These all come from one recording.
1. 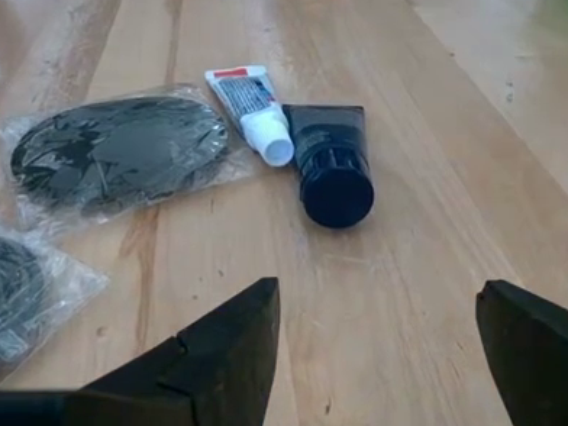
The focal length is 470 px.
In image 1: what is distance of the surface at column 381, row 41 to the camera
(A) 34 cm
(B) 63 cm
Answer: (A)
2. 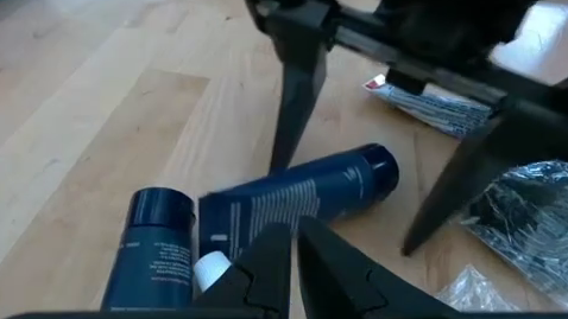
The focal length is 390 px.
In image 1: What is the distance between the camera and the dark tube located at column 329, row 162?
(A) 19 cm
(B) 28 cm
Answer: (A)
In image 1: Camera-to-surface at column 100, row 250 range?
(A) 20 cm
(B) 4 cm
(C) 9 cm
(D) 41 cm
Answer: (A)
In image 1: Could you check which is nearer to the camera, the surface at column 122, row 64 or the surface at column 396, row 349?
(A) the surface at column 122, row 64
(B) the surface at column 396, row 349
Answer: (B)
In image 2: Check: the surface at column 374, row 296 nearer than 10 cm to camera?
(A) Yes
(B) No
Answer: (A)
